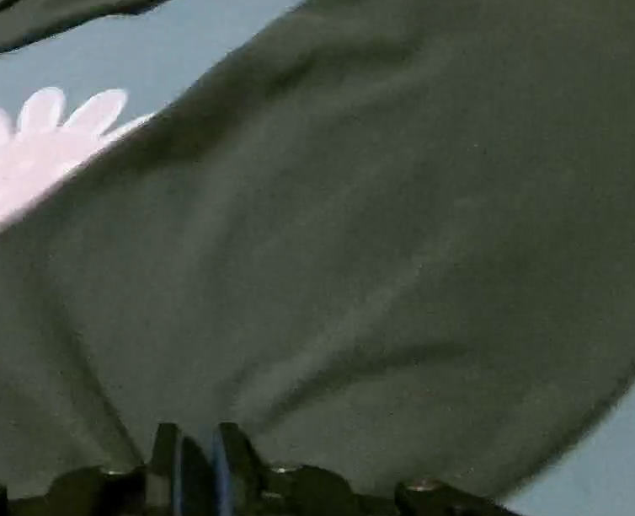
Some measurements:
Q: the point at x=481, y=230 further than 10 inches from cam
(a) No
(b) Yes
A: (a) No
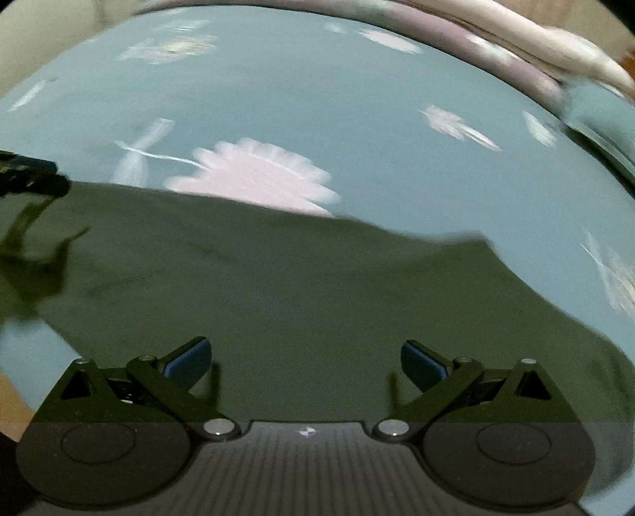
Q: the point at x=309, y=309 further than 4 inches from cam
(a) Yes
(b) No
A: (a) Yes
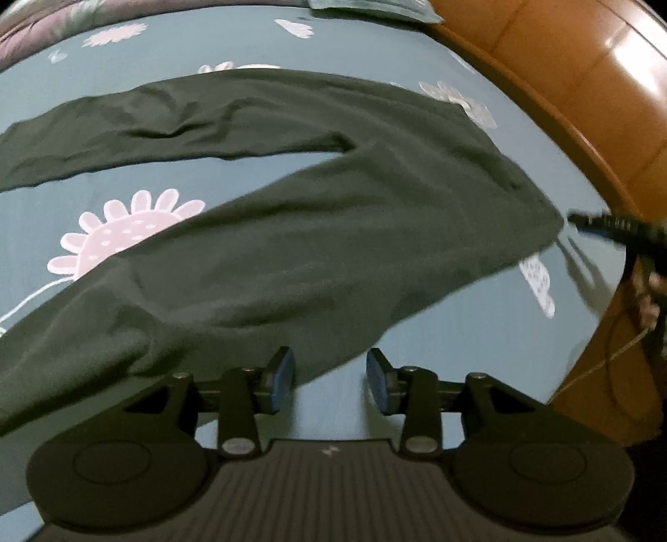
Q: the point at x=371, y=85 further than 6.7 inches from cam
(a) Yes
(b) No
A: (a) Yes
